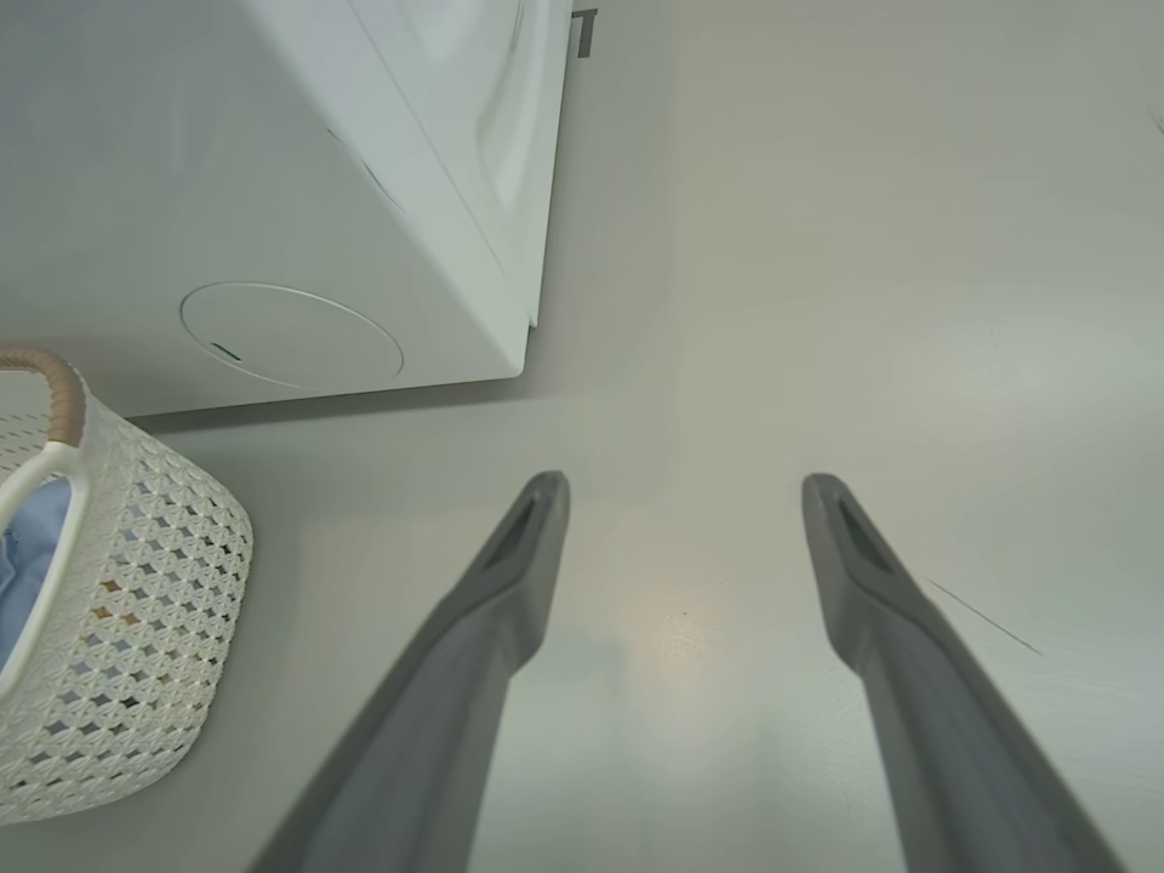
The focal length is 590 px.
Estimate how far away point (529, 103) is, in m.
0.441
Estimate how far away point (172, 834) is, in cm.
32.1
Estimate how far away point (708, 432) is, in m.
0.379
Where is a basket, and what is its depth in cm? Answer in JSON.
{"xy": [44, 747], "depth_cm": 25.0}
